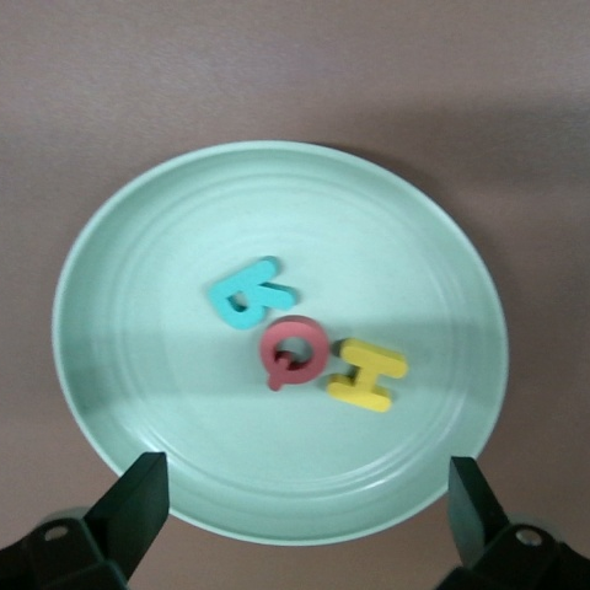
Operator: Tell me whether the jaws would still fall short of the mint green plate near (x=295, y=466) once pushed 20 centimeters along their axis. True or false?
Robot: false
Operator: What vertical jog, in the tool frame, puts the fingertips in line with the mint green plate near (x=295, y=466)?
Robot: Shift 3.4 centimeters down.
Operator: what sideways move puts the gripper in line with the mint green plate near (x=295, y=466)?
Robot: It comes to 1.3 centimeters to the left.
